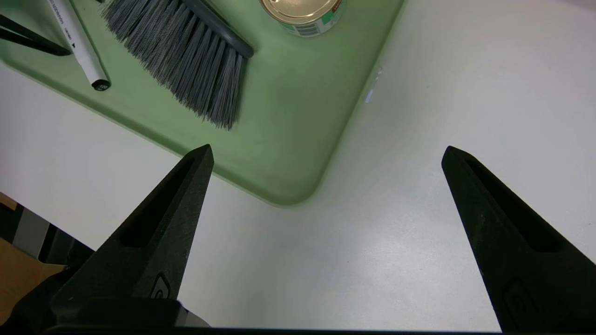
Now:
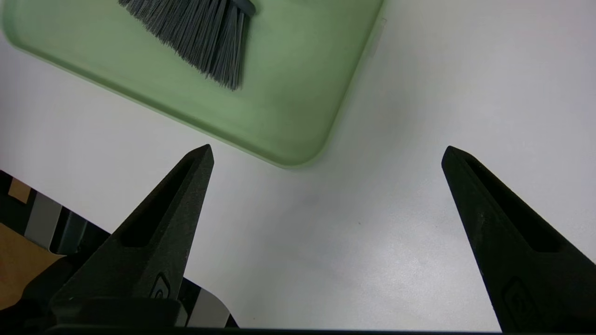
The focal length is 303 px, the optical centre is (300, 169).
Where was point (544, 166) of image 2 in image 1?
hidden
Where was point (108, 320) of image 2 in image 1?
on the gripper
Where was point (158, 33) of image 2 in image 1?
[156, 73]
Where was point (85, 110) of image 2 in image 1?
[80, 134]
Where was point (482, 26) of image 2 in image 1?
[474, 82]
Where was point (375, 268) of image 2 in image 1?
[361, 306]
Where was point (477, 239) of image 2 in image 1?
on the gripper
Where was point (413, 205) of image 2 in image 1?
[400, 249]
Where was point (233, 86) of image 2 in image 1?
[229, 124]
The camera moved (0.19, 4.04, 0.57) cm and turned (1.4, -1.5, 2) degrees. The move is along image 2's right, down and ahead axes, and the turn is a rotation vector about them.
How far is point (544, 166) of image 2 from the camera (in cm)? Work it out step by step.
Match in image 1: hidden, so can't triangulate
Depth ≈ 21.8 cm
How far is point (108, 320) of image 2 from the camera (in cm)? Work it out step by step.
Match in image 1: it moves with the camera, so can't triangulate
Depth ≈ 5.6 cm
